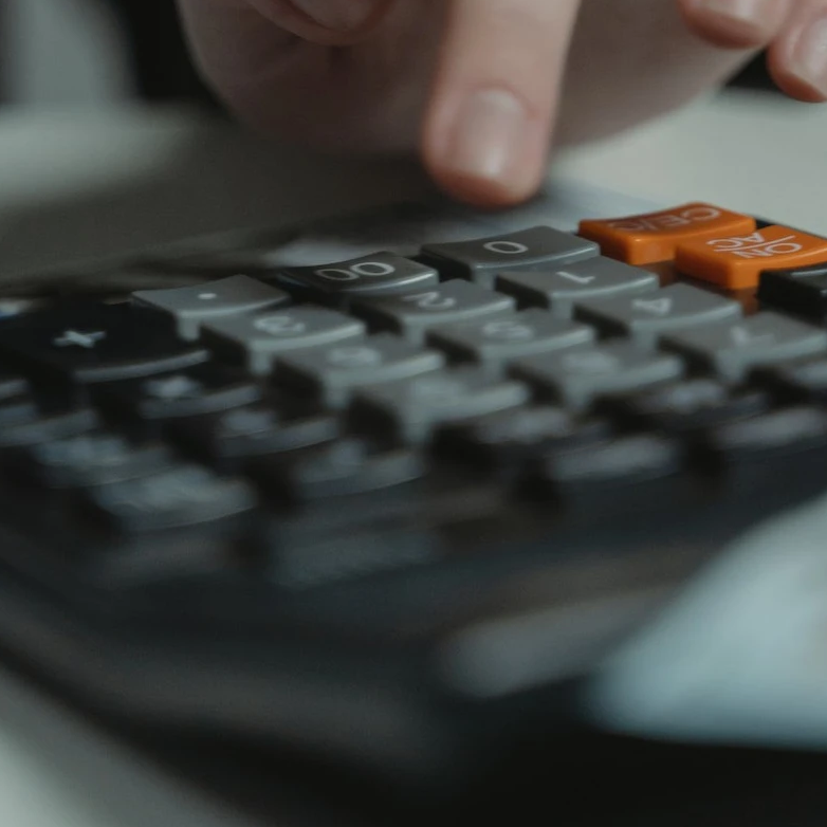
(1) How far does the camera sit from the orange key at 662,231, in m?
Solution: 0.29 meters.
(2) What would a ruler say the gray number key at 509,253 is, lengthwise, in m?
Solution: 0.02 meters.
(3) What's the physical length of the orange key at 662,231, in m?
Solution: 0.02 meters.
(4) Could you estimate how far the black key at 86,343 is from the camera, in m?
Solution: 0.25 meters.
